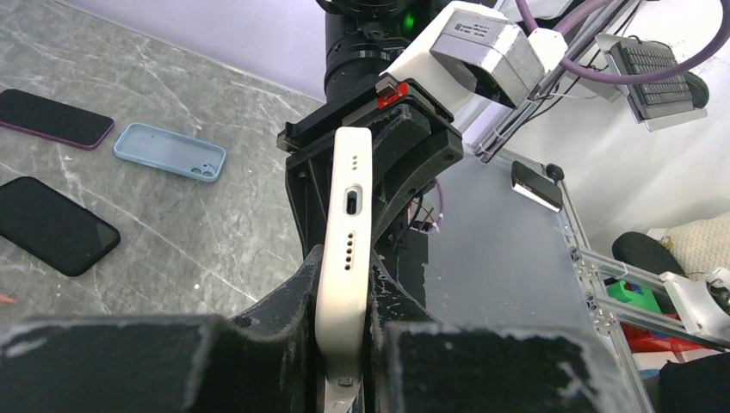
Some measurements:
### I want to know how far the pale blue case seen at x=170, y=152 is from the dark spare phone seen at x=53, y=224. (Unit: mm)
190

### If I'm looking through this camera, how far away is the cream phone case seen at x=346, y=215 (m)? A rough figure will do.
0.10

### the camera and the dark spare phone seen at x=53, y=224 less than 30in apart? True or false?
True.

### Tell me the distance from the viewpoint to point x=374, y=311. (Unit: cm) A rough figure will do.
8

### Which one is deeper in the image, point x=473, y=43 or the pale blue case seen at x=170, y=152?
pale blue case seen at x=170, y=152

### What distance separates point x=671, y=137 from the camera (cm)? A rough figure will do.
113

